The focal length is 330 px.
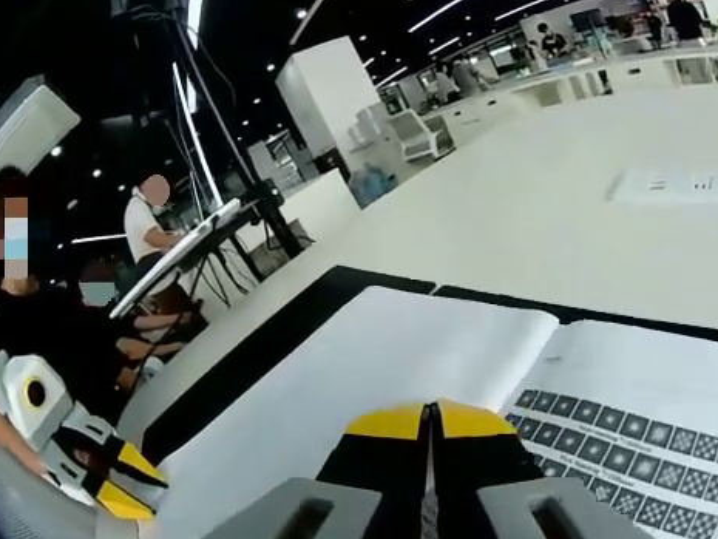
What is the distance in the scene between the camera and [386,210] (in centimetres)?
50.1

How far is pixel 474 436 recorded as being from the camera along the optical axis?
74 mm

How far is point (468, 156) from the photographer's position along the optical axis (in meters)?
0.556

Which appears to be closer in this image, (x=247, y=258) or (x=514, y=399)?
(x=514, y=399)

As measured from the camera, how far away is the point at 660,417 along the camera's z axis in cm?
5.8

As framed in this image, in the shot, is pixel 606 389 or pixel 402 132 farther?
pixel 402 132

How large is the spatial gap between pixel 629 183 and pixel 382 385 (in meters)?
0.252

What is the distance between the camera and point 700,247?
0.339ft

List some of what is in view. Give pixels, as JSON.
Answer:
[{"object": "table", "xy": [128, 484]}]

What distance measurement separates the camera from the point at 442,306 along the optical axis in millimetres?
199

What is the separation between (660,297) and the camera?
0.105m

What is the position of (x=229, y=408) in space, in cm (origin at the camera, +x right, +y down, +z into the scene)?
(-11.0, 11.0, 23.4)

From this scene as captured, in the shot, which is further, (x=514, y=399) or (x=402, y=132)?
(x=402, y=132)

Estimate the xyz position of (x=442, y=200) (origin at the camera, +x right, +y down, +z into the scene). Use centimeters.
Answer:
(10.5, -8.9, 40.1)

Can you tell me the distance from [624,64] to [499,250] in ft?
6.781

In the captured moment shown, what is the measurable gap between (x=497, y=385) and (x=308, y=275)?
1.091ft

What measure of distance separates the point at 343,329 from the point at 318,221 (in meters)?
1.786

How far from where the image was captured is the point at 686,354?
0.065m
